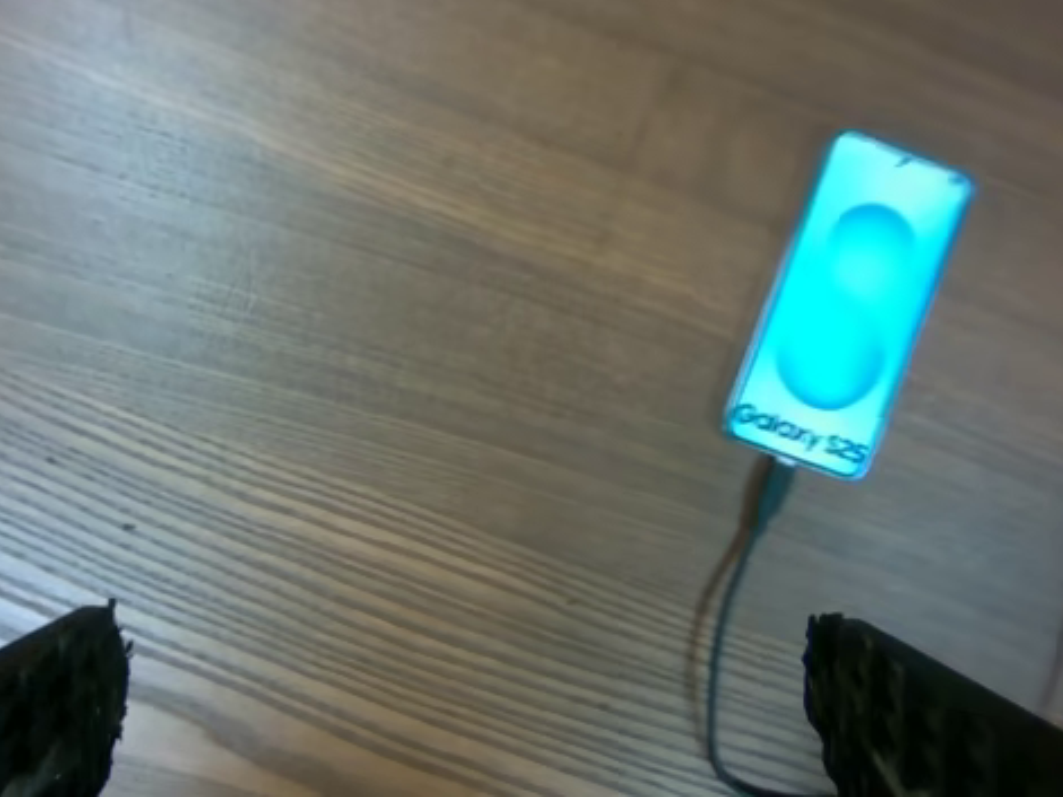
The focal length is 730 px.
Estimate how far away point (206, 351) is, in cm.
31.7
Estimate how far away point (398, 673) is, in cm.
33.4
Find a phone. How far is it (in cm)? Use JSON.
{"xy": [842, 319], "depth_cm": 32.8}
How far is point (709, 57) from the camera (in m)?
0.324
